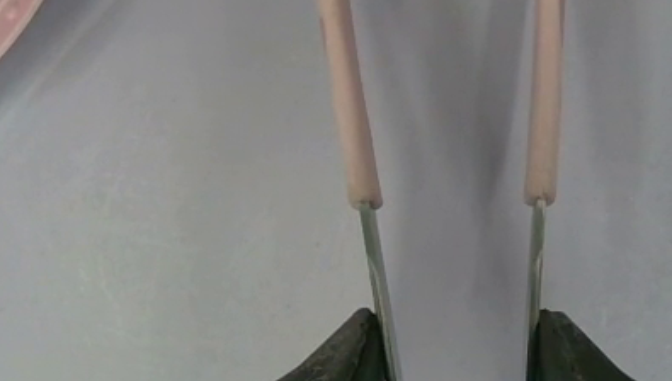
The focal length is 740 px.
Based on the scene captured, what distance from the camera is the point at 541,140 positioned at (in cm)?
17.2

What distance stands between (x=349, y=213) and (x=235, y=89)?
0.137 feet

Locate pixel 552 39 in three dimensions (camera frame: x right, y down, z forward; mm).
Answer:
(51, -36, 170)

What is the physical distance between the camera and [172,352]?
0.201 meters

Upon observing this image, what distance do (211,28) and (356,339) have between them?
0.332ft

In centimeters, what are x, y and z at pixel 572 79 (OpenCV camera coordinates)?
(5.8, -2.7, 17.4)

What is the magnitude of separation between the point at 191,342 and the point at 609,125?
12.0 centimetres

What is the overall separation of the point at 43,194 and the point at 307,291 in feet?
0.237

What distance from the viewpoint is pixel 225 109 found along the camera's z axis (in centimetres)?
19.4

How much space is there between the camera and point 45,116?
0.672ft

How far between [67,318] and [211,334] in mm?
39

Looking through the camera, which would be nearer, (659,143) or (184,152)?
(659,143)

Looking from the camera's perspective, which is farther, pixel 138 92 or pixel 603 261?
pixel 138 92

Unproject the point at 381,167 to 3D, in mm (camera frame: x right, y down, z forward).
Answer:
(12, -6, 186)

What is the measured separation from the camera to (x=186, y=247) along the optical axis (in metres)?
0.198

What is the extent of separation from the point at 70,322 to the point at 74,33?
0.243 feet

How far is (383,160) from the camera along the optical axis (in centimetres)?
18.6

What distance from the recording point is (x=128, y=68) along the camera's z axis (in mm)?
199

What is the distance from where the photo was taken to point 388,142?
0.185 m

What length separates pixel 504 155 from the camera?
0.179 meters
